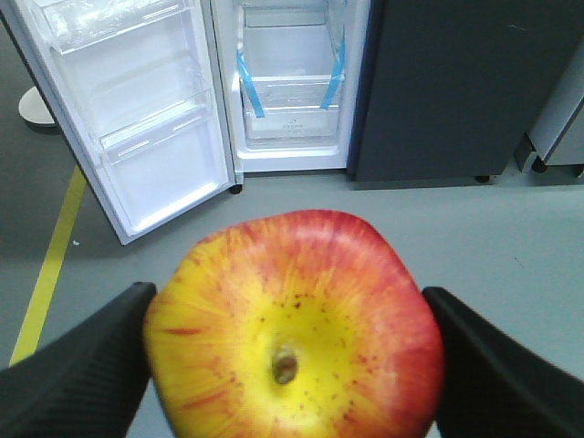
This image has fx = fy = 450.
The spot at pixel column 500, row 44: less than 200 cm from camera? Yes.
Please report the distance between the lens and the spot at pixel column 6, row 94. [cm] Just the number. 179.1
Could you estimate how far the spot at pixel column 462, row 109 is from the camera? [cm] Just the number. 122.4
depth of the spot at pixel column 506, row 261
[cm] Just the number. 129.3
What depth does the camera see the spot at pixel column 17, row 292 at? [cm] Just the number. 123.7
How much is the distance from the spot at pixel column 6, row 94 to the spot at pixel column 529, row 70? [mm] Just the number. 1843
